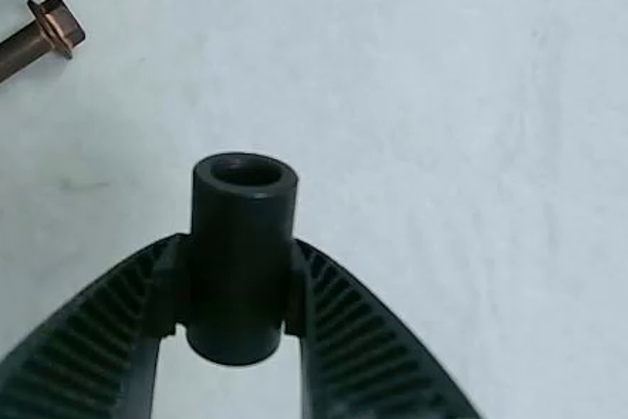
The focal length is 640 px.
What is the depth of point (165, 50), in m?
0.207
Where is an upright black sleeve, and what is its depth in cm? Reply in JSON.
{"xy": [242, 209], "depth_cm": 11.6}
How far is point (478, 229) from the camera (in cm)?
20.1
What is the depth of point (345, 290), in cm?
11.5
